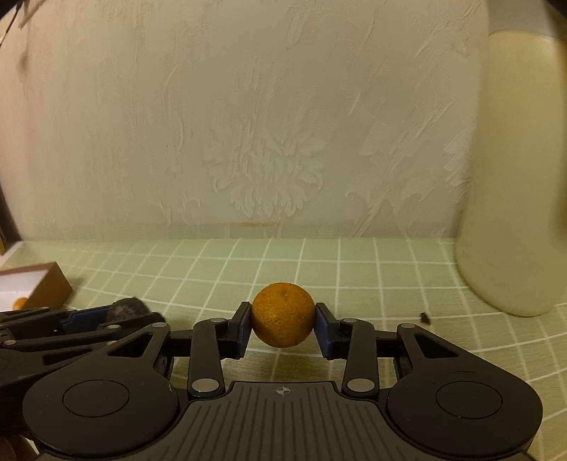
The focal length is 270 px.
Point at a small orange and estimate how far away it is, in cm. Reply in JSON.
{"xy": [282, 309], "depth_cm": 12.8}
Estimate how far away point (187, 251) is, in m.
0.306
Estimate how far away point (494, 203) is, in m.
0.152
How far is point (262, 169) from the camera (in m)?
0.289
